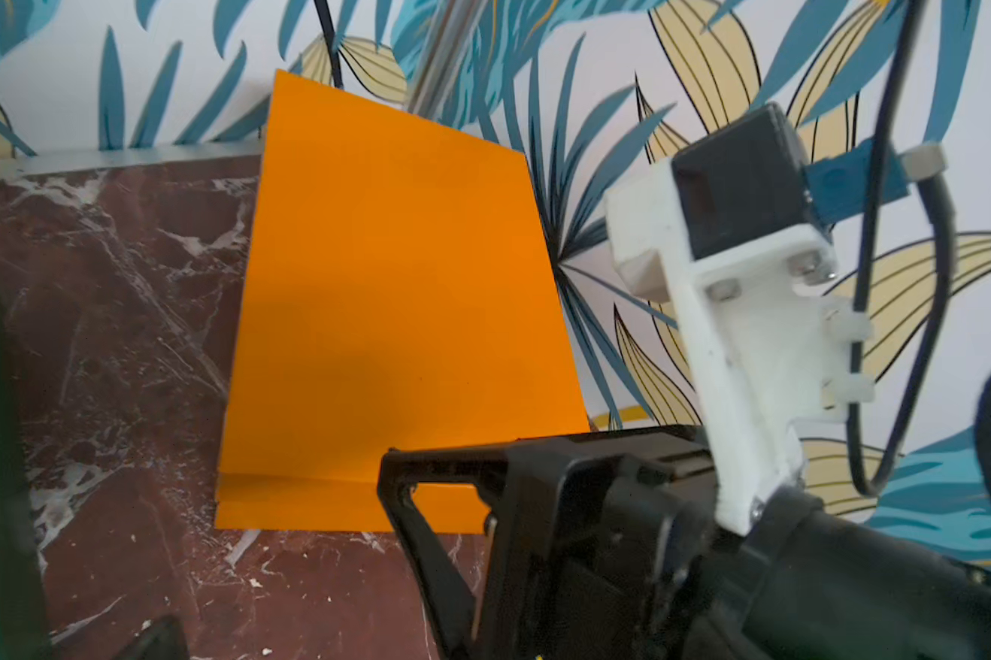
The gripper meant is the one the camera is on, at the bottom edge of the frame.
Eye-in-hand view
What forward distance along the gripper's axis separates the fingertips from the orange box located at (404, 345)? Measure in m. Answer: 0.246
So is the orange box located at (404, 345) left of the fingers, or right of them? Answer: left
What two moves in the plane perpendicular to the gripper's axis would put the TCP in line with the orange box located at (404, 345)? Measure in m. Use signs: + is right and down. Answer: -0.021, 0.066
